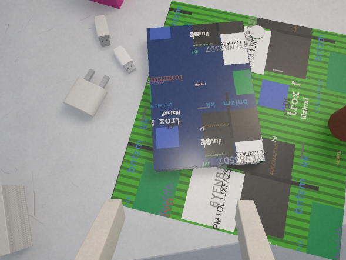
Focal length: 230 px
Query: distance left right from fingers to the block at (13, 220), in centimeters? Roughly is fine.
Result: Something like 18cm to the left.
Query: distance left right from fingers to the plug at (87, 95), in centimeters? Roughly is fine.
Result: Something like 12cm to the left.
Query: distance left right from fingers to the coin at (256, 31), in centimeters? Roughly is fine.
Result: Something like 9cm to the right.
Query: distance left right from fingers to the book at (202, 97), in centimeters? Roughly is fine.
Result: Something like 2cm to the right.
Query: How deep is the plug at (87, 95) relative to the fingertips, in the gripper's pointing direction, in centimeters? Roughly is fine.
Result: Close to 17cm.
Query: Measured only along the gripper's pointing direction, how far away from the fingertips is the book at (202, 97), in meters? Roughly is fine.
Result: 0.17m forward.
